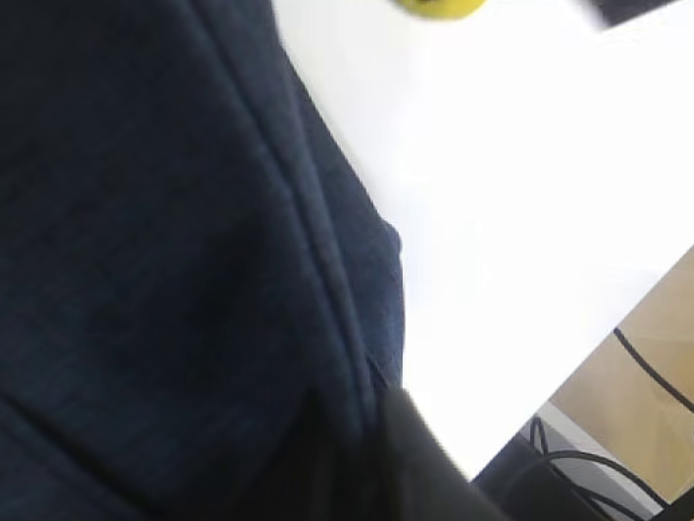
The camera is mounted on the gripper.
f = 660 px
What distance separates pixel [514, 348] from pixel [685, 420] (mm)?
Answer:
My estimate is 1403 millimeters.
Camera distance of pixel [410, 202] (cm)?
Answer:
It's roughly 33 centimeters from the lens.
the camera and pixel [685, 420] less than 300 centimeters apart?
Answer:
Yes
